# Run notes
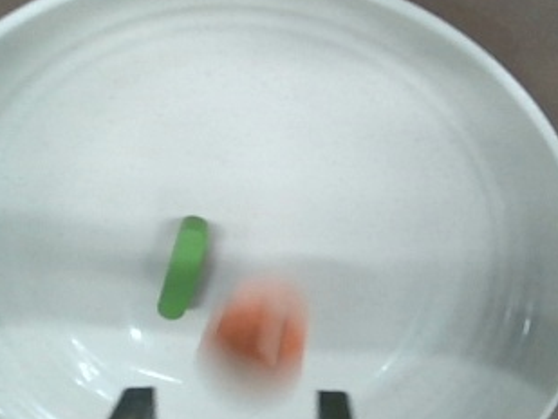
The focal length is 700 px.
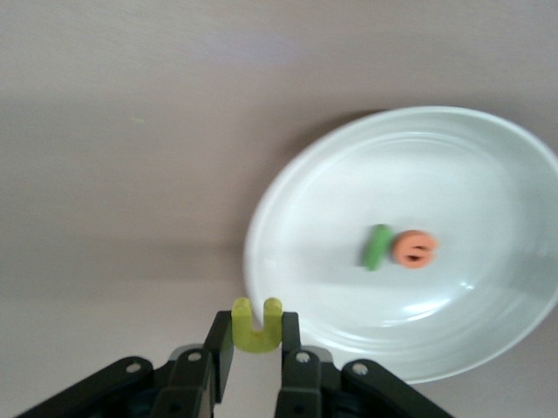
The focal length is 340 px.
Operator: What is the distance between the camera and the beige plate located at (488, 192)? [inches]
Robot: 8.2
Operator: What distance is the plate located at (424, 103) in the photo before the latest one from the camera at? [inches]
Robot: 7.2
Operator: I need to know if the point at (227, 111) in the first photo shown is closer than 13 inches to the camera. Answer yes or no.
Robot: yes
